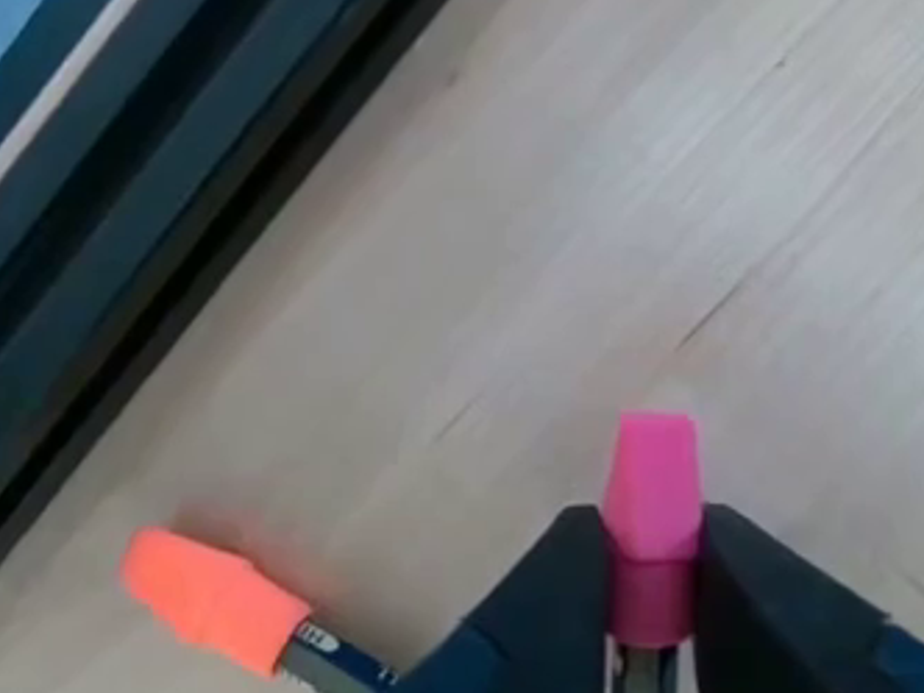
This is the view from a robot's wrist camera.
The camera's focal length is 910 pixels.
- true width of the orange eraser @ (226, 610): 1.2 cm
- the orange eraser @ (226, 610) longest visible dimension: 2.4 cm
